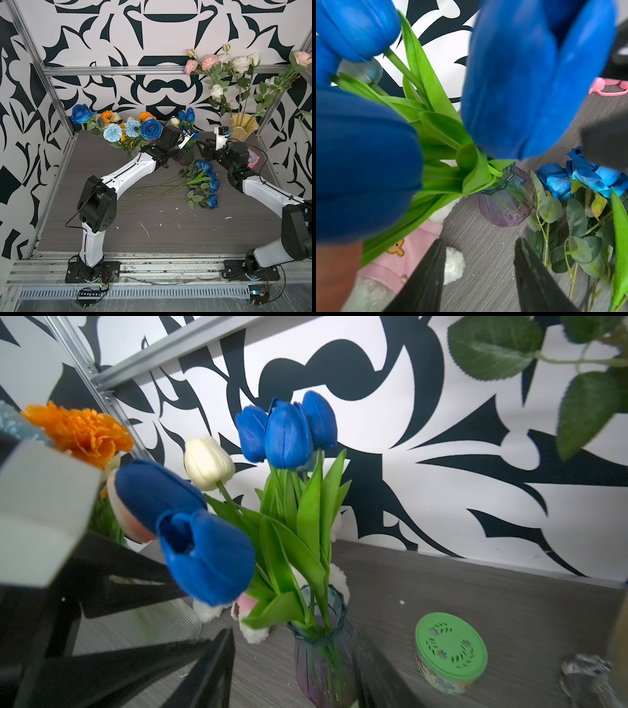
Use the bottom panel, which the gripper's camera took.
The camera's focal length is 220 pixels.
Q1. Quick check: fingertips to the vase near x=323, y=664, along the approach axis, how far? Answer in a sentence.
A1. The approach-axis offset between the TCP and the vase near x=323, y=664 is 76 mm.

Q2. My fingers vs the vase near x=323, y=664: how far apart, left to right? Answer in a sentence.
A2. The TCP must translate sideways to align with the vase near x=323, y=664, by 21 mm right.

